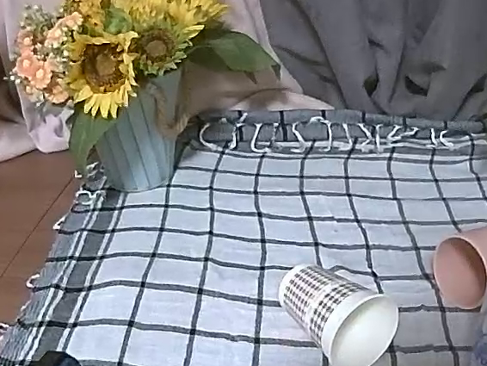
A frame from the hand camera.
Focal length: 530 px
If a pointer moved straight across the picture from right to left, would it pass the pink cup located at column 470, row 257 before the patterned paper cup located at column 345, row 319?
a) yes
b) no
a)
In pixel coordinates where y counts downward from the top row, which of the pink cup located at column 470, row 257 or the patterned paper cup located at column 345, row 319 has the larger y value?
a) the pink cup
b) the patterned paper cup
b)
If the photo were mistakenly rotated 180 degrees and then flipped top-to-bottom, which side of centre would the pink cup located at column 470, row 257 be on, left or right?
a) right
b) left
b)
